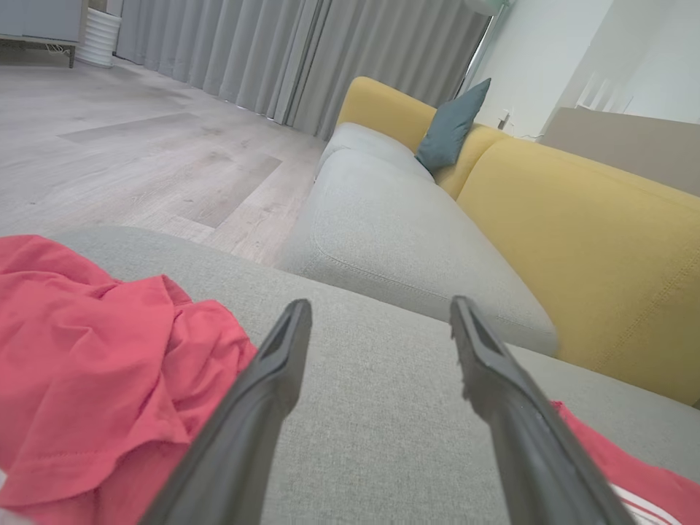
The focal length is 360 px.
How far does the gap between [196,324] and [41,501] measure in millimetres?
115

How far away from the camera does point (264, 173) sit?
198.1 cm

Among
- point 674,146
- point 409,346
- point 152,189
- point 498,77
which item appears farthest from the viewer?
point 498,77

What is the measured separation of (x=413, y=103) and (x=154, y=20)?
7.882 ft

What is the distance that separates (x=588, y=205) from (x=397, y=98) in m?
2.154

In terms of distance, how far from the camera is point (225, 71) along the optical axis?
3376 mm

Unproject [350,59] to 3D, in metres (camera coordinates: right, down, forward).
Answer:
(0.008, -1.867, 3.343)

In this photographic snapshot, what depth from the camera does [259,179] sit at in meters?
1.887

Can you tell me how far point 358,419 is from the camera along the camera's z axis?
26.1 cm

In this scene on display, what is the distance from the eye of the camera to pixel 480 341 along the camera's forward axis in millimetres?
87

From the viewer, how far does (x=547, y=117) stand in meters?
1.707

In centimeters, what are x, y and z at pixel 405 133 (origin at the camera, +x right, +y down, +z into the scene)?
(41.6, -96.9, 268.7)

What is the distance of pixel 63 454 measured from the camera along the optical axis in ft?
0.523

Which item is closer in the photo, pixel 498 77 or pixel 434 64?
pixel 498 77

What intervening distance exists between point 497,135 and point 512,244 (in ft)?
2.751

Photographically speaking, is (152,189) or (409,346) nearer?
(409,346)

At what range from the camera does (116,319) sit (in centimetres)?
20.4

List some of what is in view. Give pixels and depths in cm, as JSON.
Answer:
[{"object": "teal pillow", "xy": [451, 127], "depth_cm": 178.9}]
